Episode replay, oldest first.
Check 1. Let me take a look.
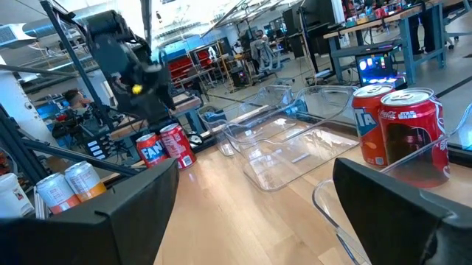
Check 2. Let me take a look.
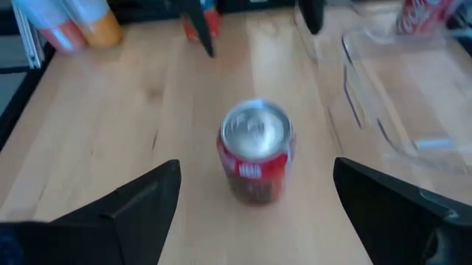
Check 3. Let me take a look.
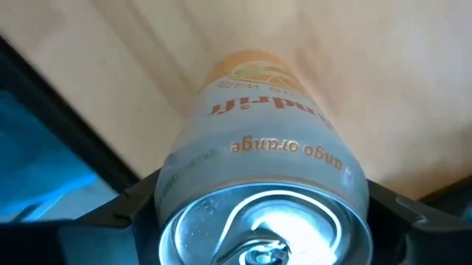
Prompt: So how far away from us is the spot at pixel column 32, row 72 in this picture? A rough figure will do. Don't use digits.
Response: Eighteen centimetres

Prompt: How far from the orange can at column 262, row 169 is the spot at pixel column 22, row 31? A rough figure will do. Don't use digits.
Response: Twenty-two centimetres

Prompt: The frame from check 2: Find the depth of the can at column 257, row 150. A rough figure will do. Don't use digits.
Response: Eighteen centimetres

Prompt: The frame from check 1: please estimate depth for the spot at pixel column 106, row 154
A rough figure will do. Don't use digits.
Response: Two hundred fifteen centimetres

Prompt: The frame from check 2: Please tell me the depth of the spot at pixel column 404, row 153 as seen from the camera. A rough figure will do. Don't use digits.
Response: Twenty-nine centimetres

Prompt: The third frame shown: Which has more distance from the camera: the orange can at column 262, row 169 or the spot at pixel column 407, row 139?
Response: The spot at pixel column 407, row 139

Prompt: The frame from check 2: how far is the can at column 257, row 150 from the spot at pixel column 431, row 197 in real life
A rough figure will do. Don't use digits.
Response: Twelve centimetres

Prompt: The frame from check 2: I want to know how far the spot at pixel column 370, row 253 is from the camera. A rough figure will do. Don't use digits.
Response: Eight centimetres

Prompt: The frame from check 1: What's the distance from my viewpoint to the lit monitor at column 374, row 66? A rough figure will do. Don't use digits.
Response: Three hundred four centimetres

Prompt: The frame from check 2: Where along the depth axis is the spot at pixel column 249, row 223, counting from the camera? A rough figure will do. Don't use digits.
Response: Twenty-six centimetres

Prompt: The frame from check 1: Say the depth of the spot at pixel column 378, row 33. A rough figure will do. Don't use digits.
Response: Three hundred forty-three centimetres

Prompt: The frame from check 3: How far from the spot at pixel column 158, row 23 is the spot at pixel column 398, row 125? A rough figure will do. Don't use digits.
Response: Twenty centimetres

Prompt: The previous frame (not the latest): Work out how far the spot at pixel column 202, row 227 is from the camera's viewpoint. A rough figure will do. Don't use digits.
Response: Twenty-six centimetres

